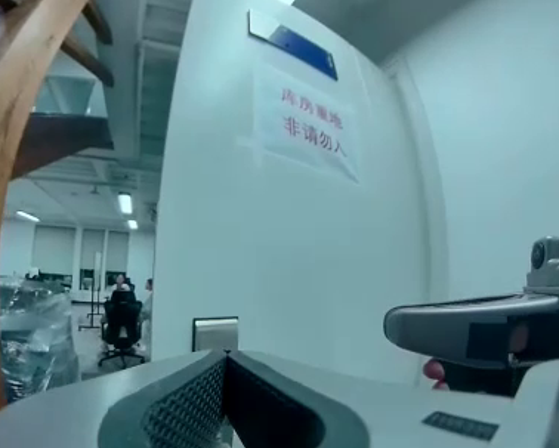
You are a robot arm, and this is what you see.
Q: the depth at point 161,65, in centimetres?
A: 125.7 cm
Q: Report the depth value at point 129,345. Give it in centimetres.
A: 243.4 cm
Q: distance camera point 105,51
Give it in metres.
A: 0.808 m
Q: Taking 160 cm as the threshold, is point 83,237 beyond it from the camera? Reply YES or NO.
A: YES
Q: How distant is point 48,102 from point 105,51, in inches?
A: 82.3 in
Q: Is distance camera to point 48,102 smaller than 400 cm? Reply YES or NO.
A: YES
